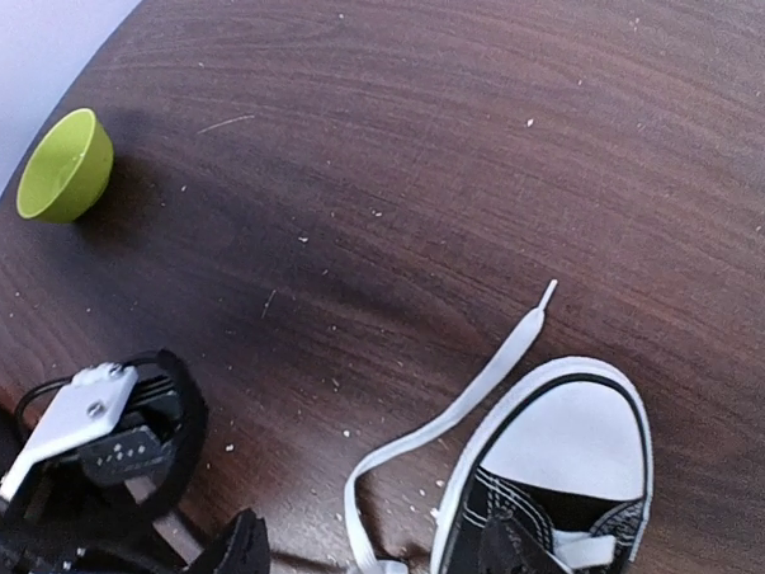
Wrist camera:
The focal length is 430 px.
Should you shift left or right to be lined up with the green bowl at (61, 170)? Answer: Left.
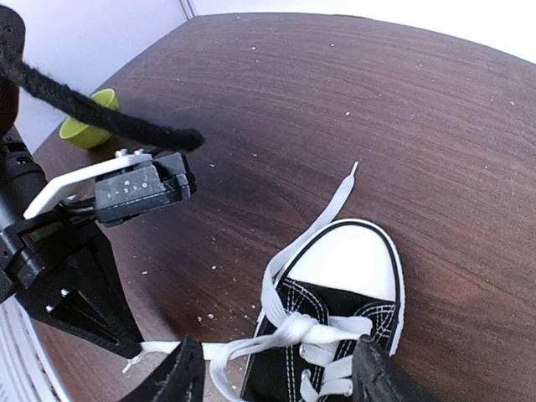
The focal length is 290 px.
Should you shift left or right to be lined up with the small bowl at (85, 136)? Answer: Left.
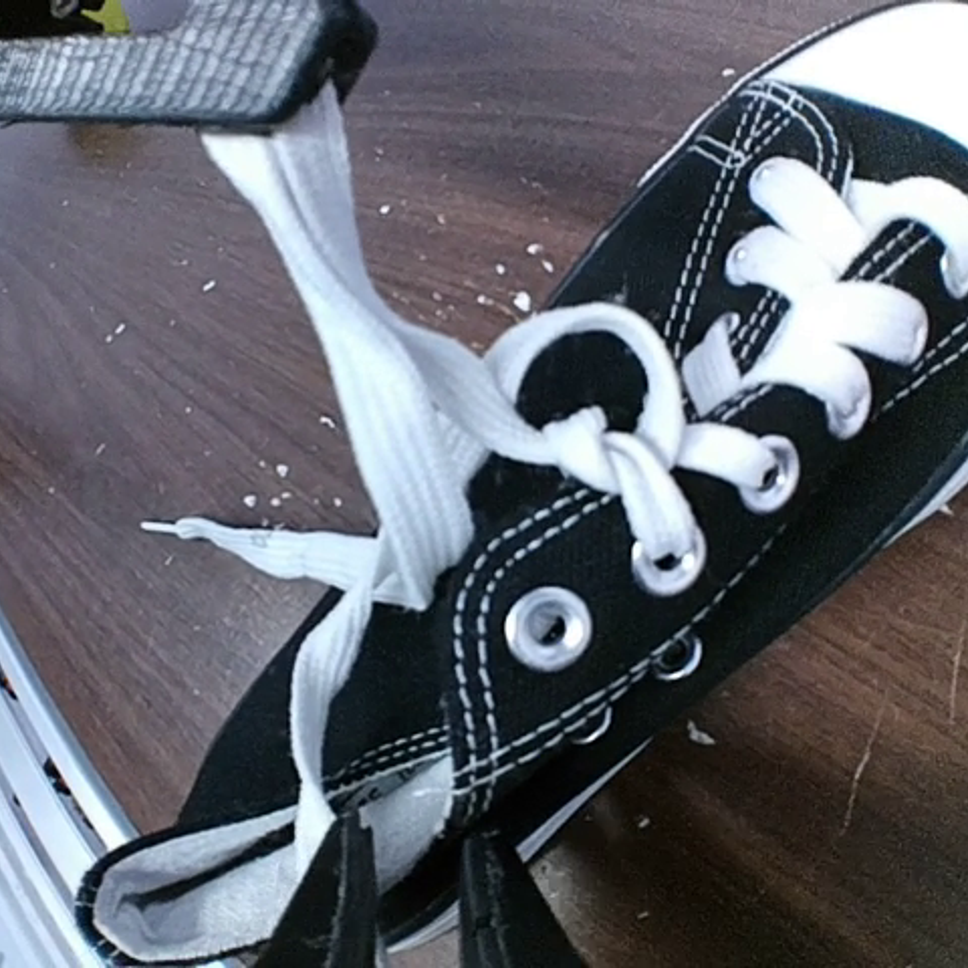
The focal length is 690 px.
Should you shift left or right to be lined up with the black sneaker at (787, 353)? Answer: Right.
